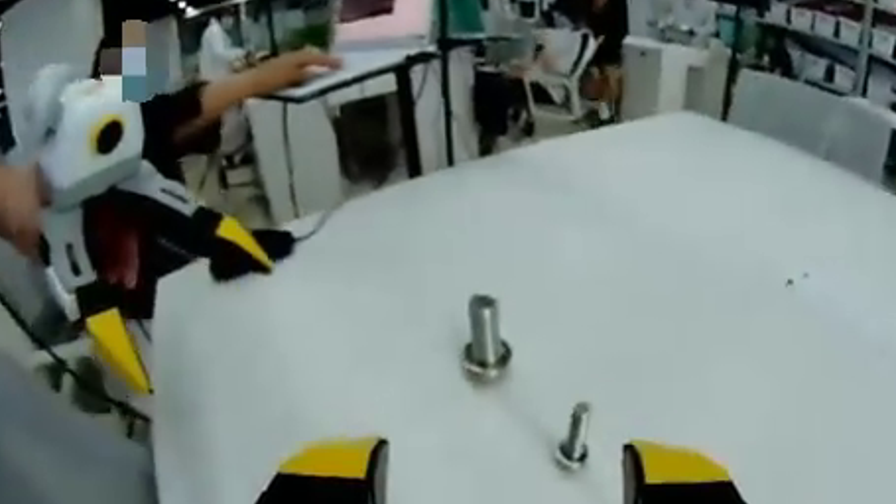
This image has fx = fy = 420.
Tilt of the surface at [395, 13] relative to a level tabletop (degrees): 71°
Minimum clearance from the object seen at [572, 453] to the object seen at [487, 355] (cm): 7.5 centimeters
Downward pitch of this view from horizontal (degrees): 33°
